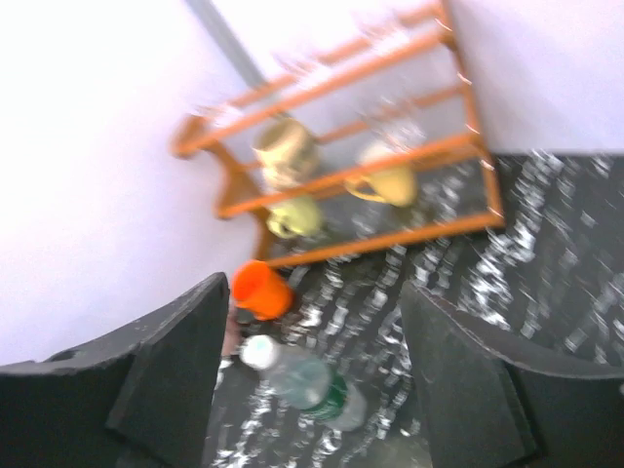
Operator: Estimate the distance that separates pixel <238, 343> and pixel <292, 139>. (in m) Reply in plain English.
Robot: The direct distance between pixel <238, 343> and pixel <292, 139> works out to 0.400 metres.
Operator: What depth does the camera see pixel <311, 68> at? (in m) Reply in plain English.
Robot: In camera coordinates, pixel <311, 68> has a depth of 0.563 metres.
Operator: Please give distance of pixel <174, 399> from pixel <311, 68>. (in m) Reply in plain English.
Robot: The 3D distance between pixel <174, 399> and pixel <311, 68> comes to 0.551 metres.
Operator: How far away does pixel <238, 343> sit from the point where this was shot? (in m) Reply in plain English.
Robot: Looking through the camera, pixel <238, 343> is about 0.741 metres away.
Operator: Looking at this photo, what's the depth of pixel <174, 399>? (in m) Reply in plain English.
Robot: Relative to the camera, pixel <174, 399> sits at a depth of 0.097 metres.
